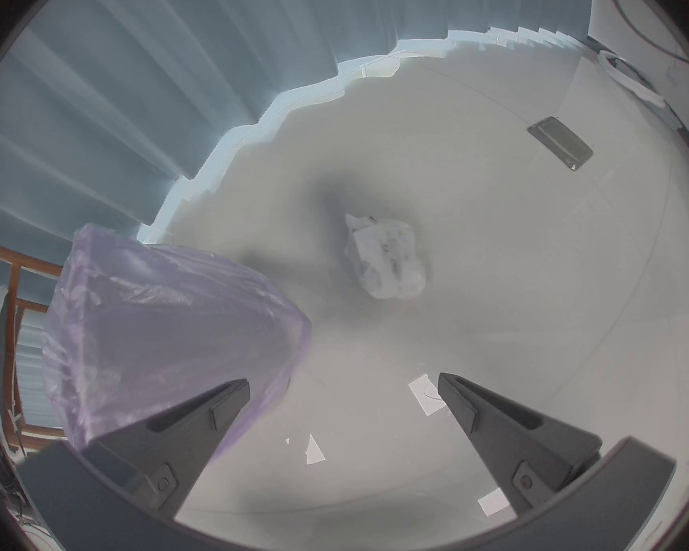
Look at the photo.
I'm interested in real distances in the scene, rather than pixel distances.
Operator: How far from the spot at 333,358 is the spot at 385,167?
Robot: About 296 millimetres, straight-line.
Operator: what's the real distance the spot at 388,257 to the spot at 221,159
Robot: That's roughly 569 millimetres.
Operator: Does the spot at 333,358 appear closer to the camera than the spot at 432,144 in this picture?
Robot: yes
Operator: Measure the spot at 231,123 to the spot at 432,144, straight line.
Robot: Best guess: 509 millimetres.
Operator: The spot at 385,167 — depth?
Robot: Estimated at 307 millimetres.
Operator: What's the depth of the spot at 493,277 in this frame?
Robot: The depth is 220 millimetres.
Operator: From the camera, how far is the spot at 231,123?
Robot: It's 436 millimetres away.
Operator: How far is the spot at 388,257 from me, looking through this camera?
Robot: About 201 millimetres from the camera.
